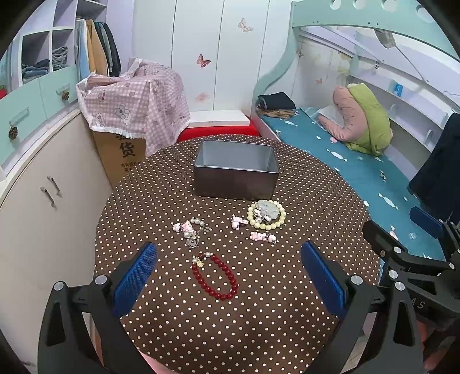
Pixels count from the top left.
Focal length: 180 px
What's the distance to the blue sheet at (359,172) from the camera position?
=> The blue sheet lies at roughly 99.5 cm from the camera.
Compute the depth of the pink checked cloth at (135,106) in camera coordinates.
=> In this image, the depth of the pink checked cloth at (135,106) is roughly 74.5 cm.
How wide is the grey open box from the gripper's point of view?
=> The grey open box is approximately 14.4 cm in width.
Could you check which is nearer to the camera, the jade pendant or the brown polka-dot cloth at (201,316)?
=> Comparing how far the jade pendant and the brown polka-dot cloth at (201,316) are from the camera, the nearer is the brown polka-dot cloth.
